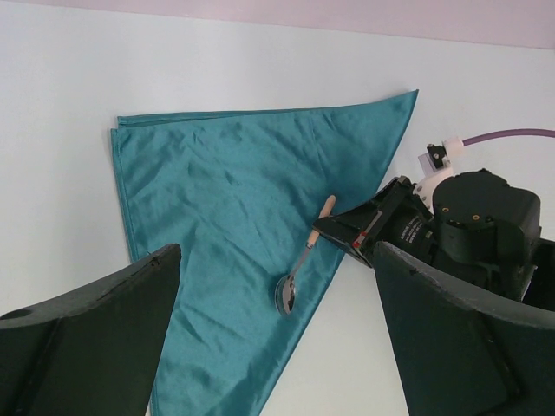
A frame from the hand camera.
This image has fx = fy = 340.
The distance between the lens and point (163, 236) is 392 mm.
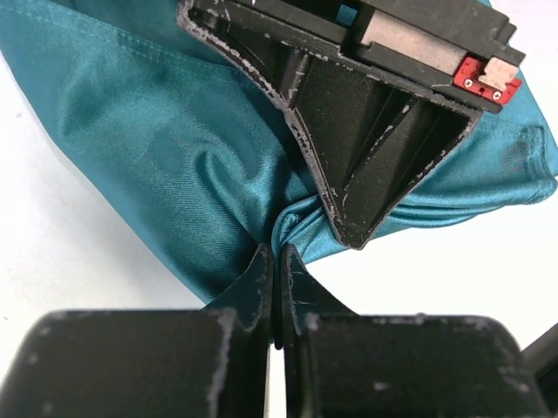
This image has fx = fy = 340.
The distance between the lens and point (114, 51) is 145 mm.
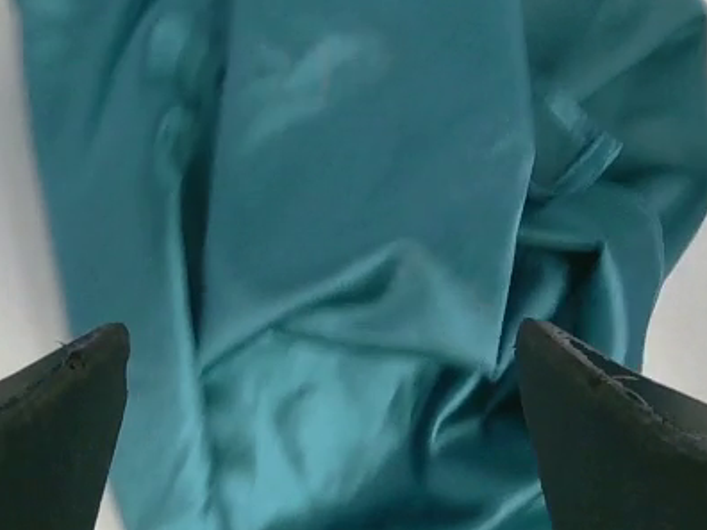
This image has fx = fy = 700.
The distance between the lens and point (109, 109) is 222 mm.
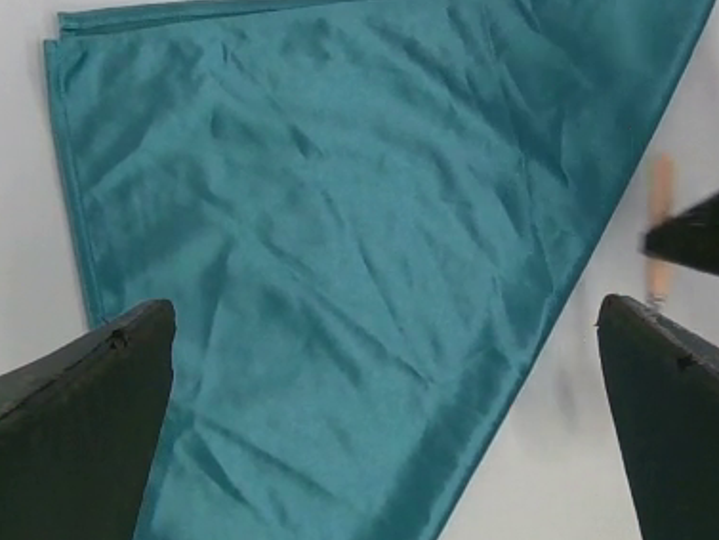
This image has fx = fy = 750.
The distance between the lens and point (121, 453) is 124 mm.
